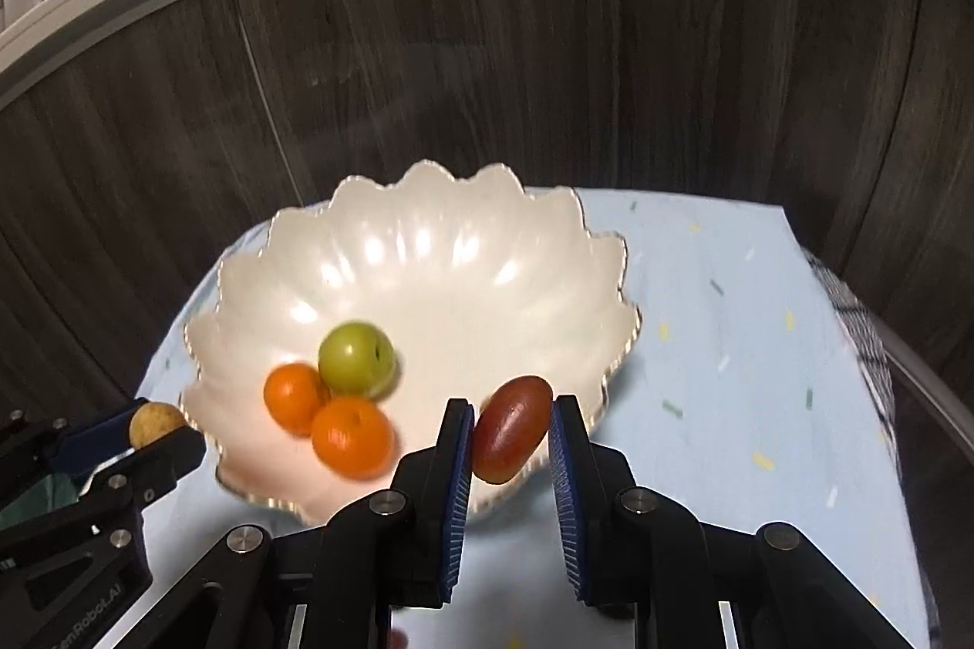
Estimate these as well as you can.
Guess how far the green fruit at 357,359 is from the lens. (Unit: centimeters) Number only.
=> 26.5
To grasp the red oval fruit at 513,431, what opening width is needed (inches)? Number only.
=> 0.6
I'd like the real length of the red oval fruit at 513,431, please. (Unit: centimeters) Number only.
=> 3.0
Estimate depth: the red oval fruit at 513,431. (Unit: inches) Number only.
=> 4.4
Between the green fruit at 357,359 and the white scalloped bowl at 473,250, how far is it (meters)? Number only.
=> 0.134
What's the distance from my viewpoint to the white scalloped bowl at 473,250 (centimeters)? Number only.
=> 36.1
